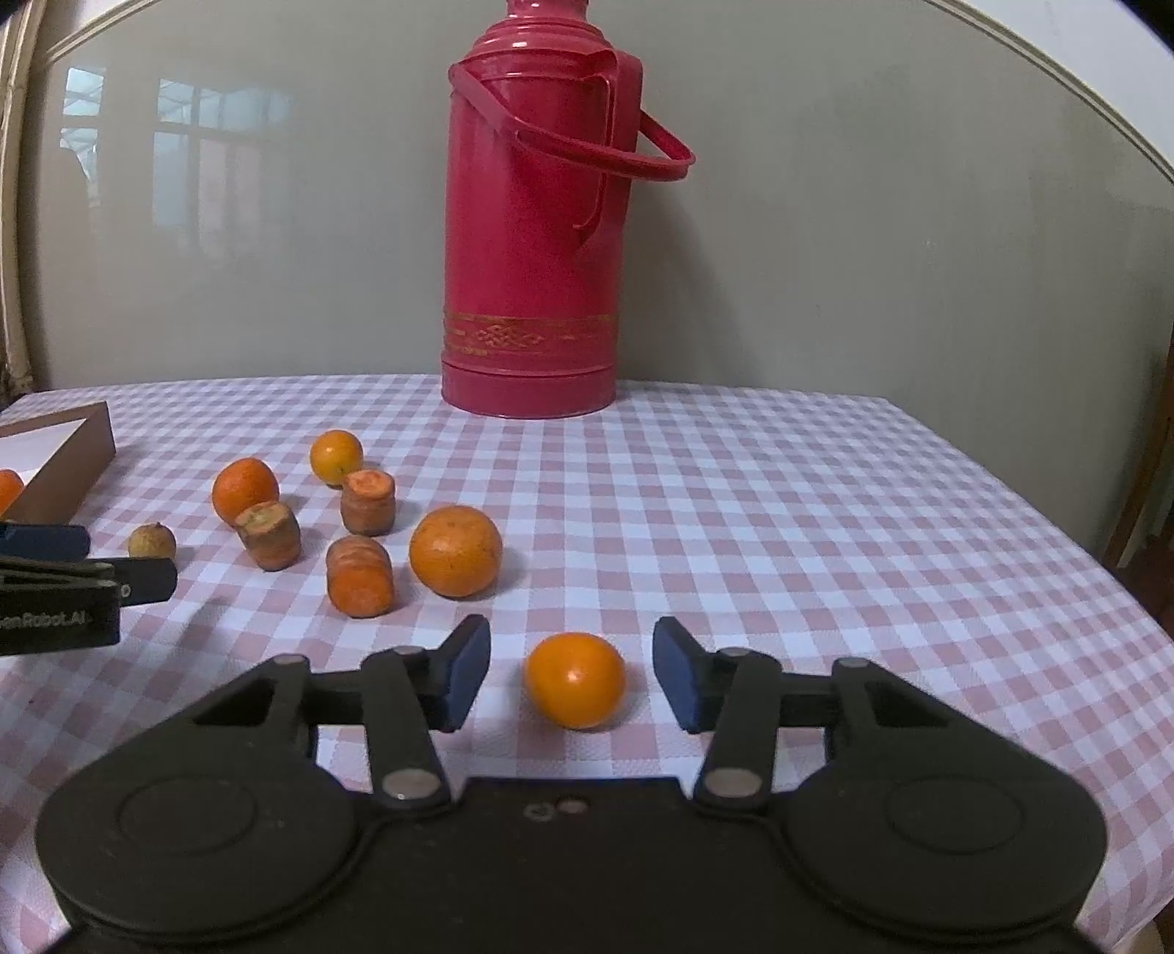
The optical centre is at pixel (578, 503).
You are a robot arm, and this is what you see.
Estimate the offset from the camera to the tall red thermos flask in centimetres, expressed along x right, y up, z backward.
(-4.2, 20.7, -35.6)
